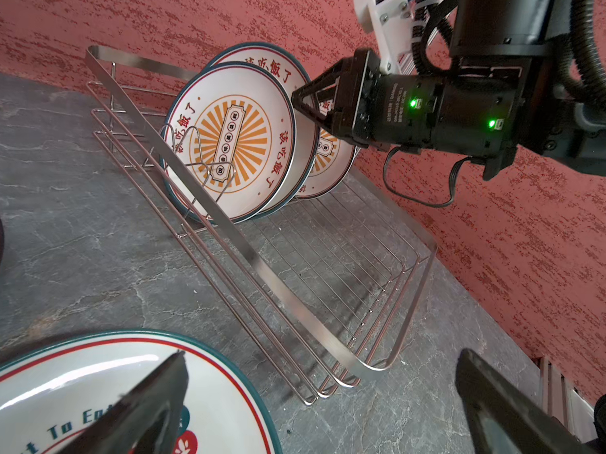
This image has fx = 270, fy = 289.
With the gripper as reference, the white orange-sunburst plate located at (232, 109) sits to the left.
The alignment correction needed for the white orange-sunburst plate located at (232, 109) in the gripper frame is 10.4 cm to the left and 4.3 cm up.
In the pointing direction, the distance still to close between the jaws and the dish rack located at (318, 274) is 25.2 cm.
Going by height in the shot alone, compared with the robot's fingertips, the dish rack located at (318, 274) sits higher.
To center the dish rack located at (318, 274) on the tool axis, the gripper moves 0.1 cm to the left and 16.4 cm down.
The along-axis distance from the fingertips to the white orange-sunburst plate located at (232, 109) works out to 28.5 cm.
